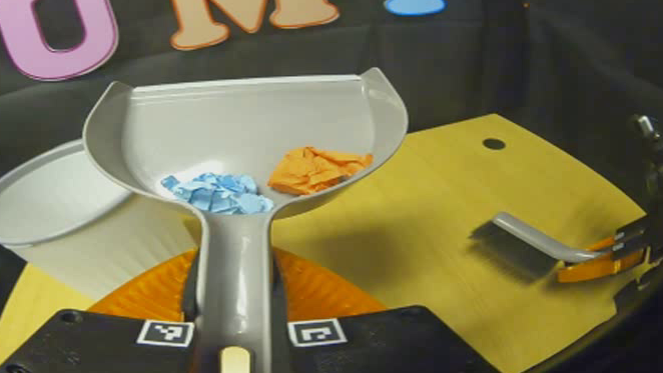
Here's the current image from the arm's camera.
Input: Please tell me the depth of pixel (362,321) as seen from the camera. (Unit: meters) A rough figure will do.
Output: 0.08 m.
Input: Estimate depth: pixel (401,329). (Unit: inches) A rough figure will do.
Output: 3 in.
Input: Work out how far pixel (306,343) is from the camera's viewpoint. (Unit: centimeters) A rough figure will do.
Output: 7 cm.
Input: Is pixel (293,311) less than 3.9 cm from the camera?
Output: Nope.
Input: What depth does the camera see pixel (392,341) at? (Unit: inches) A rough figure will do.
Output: 3 in.
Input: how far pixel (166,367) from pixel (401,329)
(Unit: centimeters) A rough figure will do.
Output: 6 cm.
